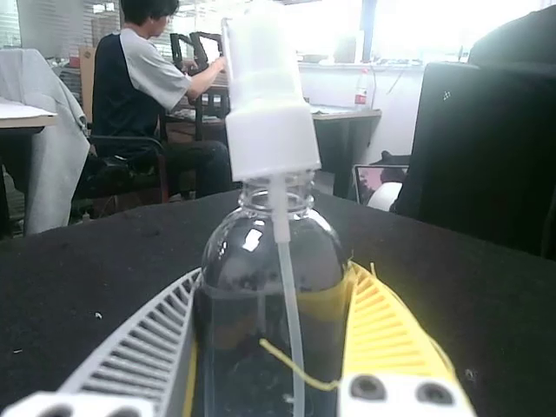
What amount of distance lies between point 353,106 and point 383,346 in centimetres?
235.9

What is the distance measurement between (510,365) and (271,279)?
193 millimetres

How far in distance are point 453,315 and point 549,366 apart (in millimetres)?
58

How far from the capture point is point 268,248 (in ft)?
0.33

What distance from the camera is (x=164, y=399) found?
8.0 cm

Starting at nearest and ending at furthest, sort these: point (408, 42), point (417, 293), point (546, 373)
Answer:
point (546, 373) → point (417, 293) → point (408, 42)

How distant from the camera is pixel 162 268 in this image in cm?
29.6

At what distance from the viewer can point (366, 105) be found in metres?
2.28

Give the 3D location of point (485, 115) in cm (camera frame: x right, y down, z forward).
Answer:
(27.6, -11.3, 50.3)

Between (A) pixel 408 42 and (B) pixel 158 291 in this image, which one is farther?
(A) pixel 408 42

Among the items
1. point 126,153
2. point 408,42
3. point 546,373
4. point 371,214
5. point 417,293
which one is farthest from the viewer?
point 408,42

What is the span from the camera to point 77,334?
0.22 meters

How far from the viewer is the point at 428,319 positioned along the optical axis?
0.26 m

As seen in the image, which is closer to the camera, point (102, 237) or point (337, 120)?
point (102, 237)

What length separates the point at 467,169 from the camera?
541 millimetres

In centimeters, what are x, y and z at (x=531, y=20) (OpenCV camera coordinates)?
(38.1, -26.6, 56.7)

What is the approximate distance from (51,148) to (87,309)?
1230mm

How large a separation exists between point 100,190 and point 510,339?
152.6 cm

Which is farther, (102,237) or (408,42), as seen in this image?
(408,42)

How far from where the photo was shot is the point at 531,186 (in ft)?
1.58

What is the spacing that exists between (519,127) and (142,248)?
1.483ft

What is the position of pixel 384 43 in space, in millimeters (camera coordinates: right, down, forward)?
(661, -916, 2258)

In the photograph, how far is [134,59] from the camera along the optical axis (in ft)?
4.79
